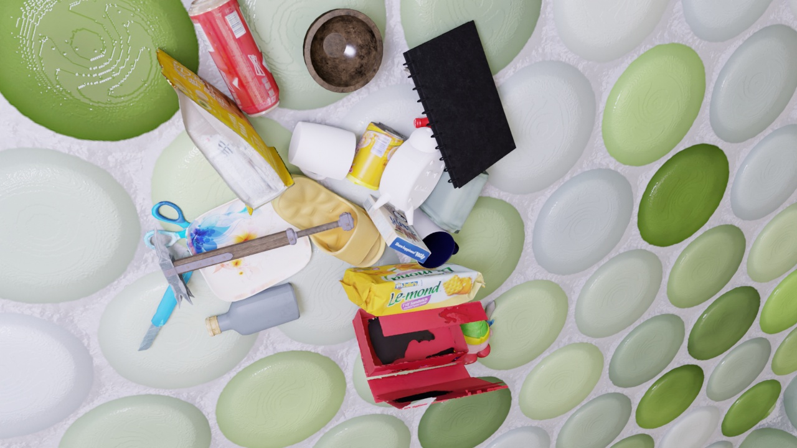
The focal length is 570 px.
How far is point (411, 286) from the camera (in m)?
1.029
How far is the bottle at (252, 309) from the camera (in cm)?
103.3
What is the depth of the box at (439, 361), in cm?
108.2
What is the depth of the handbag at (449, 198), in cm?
103.8
